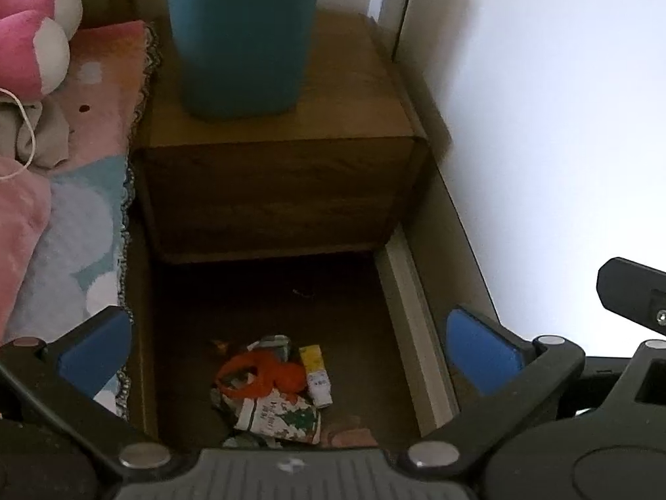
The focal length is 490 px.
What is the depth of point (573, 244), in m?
0.534
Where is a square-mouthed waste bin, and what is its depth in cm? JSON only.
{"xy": [244, 11], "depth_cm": 59.5}
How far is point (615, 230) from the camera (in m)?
0.462
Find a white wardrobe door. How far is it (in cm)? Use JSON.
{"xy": [591, 51], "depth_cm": 46.6}
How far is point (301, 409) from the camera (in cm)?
87.0
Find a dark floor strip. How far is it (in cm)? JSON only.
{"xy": [341, 306], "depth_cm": 103.5}
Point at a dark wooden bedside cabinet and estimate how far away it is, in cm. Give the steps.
Pixel: (282, 163)
Opposite edges: (134, 144), (421, 124)
Span in pixels = sqrt((421 - 134)**2 + (144 - 124)**2) = 288 px
Actual span ~ 45.8 cm
Distance from the camera = focal length * actual span / span in pixels = 490 * 45.8 / 288 = 77.9 cm
